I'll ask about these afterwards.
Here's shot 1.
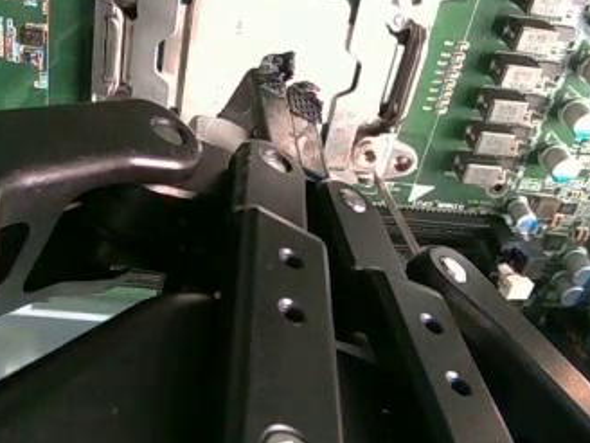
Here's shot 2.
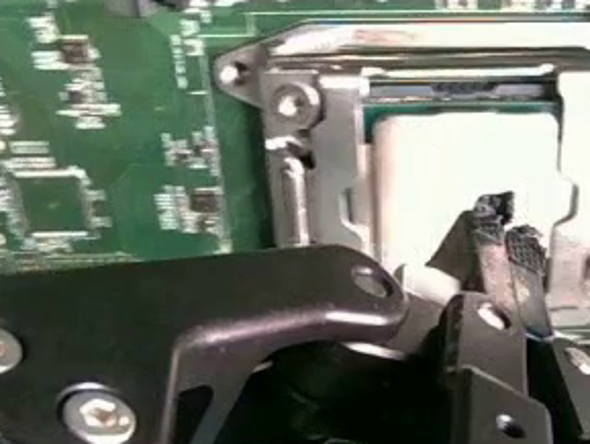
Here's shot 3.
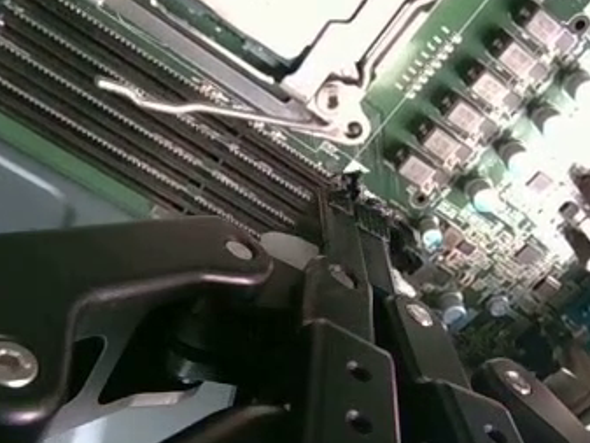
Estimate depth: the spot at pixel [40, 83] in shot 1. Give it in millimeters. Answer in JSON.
{"estimate_mm": 180}
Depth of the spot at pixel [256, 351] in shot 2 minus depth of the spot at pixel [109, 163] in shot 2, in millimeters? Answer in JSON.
{"estimate_mm": -93}
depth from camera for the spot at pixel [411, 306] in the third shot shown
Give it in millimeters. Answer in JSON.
{"estimate_mm": 126}
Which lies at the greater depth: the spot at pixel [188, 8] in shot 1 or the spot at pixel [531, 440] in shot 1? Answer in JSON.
{"estimate": "spot at pixel [188, 8] in shot 1"}
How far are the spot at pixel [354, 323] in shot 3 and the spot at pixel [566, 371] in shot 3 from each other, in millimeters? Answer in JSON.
{"estimate_mm": 146}
